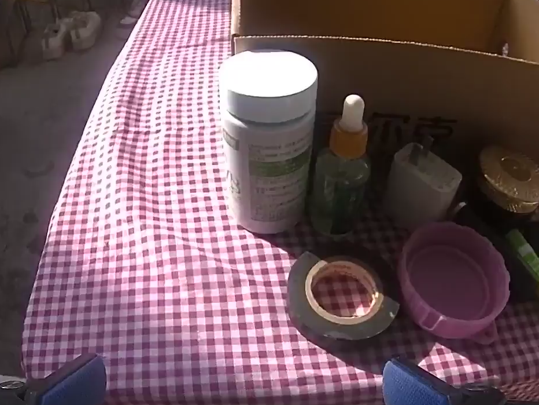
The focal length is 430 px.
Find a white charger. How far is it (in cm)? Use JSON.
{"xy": [424, 182], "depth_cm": 23.2}
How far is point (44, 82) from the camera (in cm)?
121.6
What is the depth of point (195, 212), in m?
0.281
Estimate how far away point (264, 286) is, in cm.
24.5
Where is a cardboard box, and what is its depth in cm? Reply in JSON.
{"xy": [417, 88], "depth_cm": 23.4}
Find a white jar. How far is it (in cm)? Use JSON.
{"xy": [266, 88], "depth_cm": 19.0}
